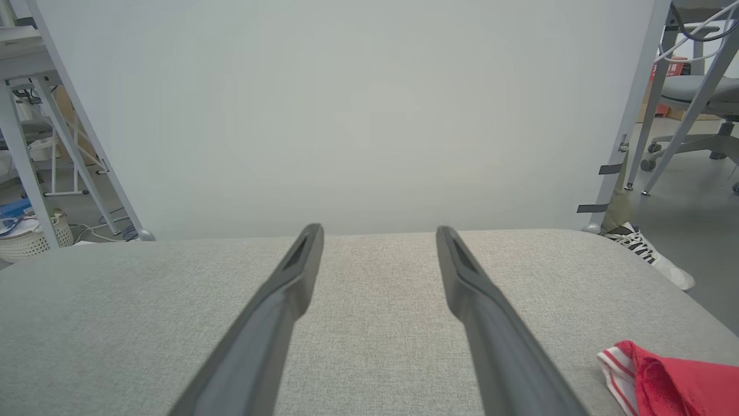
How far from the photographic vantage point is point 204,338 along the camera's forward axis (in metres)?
0.288

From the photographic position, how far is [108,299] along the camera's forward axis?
356 millimetres

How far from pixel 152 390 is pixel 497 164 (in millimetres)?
647

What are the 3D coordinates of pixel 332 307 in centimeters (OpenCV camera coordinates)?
(-4.0, 11.2, 31.5)

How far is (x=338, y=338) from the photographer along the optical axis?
279mm

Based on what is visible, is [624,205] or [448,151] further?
[624,205]

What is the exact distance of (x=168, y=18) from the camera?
533 mm

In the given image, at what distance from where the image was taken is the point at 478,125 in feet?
1.889

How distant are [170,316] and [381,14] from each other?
1.843 ft

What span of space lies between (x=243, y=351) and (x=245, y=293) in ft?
1.038

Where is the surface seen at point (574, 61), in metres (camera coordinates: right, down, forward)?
(0.375, -0.264, 0.505)

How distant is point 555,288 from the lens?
0.324 metres

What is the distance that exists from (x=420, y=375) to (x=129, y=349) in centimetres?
29.6

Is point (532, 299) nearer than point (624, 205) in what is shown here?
Yes

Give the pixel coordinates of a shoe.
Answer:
[646,255]

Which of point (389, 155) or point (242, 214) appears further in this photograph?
point (242, 214)

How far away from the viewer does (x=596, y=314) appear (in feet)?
0.943

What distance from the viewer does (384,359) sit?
256 mm
